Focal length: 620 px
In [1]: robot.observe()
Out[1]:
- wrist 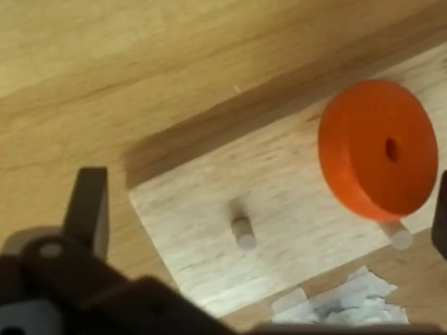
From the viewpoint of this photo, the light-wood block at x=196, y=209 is 8 inches away.
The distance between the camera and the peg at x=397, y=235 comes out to 7 inches.
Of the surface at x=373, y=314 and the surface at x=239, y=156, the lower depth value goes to the surface at x=239, y=156.
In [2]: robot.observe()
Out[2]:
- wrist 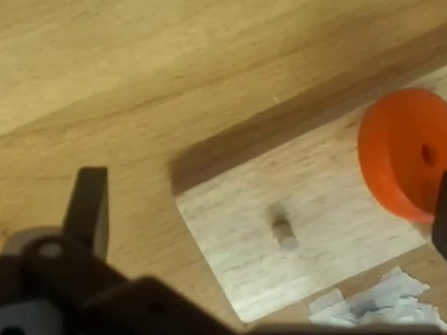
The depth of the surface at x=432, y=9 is 8 inches.
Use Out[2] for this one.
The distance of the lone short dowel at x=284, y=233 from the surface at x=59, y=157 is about 3 inches.
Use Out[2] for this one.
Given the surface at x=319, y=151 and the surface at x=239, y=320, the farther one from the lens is the surface at x=239, y=320.
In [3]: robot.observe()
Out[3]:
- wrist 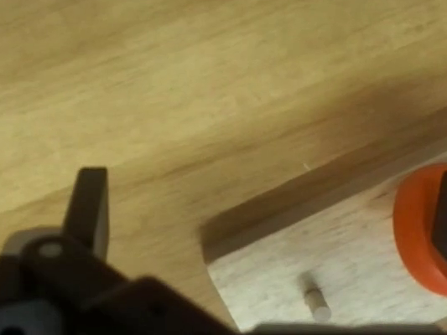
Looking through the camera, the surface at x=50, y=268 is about 4 inches away.
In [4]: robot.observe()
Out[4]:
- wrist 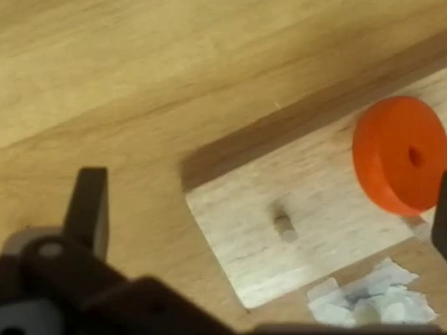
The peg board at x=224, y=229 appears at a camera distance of 9 inches.
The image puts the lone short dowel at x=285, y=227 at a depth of 9 inches.
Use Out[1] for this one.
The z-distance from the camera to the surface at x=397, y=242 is 7 inches.
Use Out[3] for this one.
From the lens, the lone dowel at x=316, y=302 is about 8 inches away.
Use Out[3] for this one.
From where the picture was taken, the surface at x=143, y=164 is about 8 inches away.
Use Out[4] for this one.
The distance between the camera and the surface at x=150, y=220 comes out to 9 inches.
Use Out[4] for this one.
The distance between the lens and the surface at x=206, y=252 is 10 inches.
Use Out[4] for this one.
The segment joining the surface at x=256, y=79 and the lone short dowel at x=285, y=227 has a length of 2 inches.
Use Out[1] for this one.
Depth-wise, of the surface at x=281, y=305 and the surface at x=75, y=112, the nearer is the surface at x=75, y=112.
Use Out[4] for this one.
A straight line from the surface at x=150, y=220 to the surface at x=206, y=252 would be 1 inch long.
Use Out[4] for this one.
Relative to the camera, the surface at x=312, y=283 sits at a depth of 10 inches.
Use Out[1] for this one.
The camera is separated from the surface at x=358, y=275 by 9 inches.
